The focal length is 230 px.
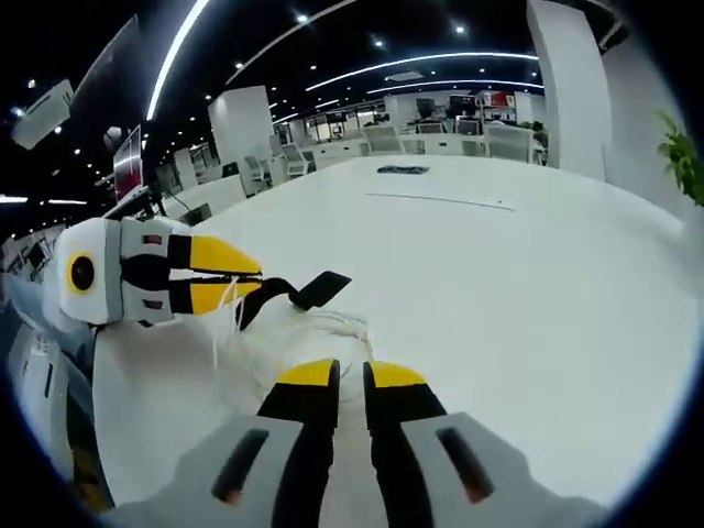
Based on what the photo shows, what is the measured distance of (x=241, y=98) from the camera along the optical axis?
11.886 ft

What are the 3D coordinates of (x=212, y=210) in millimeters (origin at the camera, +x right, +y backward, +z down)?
(-1386, -1983, -514)

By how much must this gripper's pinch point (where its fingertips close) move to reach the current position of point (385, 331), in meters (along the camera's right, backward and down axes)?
(0.014, -0.041, -0.003)

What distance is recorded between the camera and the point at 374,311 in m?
0.19

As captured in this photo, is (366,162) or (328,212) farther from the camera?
(366,162)

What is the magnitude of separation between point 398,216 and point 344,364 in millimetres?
287

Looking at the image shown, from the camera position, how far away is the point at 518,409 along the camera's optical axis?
89mm

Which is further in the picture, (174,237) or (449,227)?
(449,227)

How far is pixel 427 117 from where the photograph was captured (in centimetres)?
419.0

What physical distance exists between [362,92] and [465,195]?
5.93 m

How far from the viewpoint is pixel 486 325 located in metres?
0.15

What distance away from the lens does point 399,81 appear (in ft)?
14.23

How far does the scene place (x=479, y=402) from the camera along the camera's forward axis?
10.3 cm

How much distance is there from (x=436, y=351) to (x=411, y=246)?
0.525 feet

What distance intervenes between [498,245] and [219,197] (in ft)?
7.88

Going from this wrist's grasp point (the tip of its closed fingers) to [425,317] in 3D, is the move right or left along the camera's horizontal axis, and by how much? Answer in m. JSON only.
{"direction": "right", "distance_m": 0.047}

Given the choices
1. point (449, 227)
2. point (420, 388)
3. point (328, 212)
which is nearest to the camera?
point (420, 388)

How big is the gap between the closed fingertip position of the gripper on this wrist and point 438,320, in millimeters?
71

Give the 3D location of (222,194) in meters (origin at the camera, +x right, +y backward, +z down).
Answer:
(-1.307, -2.025, -0.690)

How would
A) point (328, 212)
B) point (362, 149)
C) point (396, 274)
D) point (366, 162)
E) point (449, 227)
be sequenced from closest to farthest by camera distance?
point (396, 274) < point (449, 227) < point (328, 212) < point (366, 162) < point (362, 149)

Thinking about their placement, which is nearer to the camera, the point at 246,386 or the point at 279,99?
the point at 246,386

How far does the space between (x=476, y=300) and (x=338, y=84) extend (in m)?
6.40

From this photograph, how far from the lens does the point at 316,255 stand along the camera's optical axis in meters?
0.29

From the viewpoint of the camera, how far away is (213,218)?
625mm

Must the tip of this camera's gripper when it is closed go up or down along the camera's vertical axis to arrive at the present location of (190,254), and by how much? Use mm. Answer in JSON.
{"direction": "up", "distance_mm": 60}

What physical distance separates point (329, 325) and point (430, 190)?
38.8cm

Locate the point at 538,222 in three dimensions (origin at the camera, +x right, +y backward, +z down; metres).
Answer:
(0.320, -0.299, -0.068)
